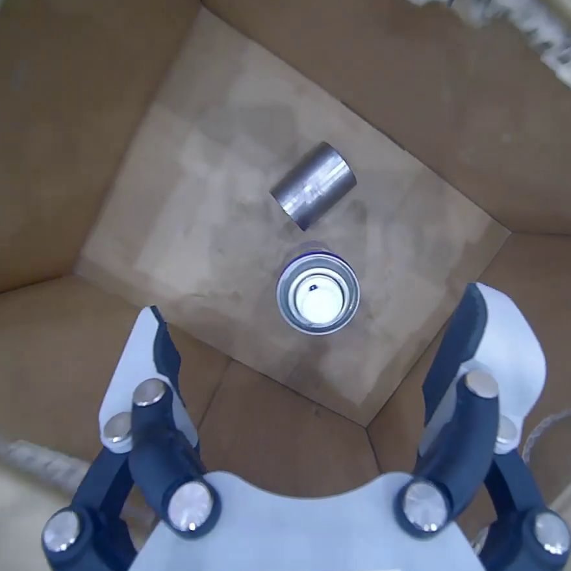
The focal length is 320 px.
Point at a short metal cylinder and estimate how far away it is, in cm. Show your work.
Position in the image: (321, 178)
Edges: (285, 211), (343, 158)
Apparent size = sqrt((343 - 285)**2 + (211 - 158)**2) = 79 px
Real size ~ 5.5 cm
Distance from the camera = focal length * real size / apparent size = 320 * 5.5 / 79 = 22.3 cm
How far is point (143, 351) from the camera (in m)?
0.10
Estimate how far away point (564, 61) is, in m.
0.10
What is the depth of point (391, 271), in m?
0.27
